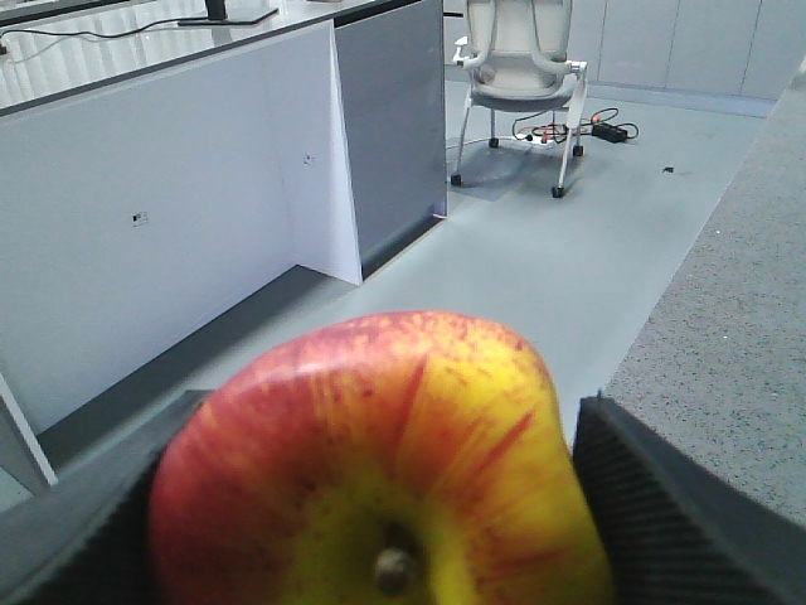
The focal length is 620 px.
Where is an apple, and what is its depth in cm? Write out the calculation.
Location: (379, 403)
Edge pixels: (163, 457), (569, 457)
Size in the image = 569 - 163 = 406 px
Actual size ~ 6.0 cm
Distance = focal length * actual size / size in the image = 620 * 6.0 / 406 = 9.2 cm
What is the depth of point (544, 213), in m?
2.696
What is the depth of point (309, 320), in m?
2.136
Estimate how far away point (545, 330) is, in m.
2.009
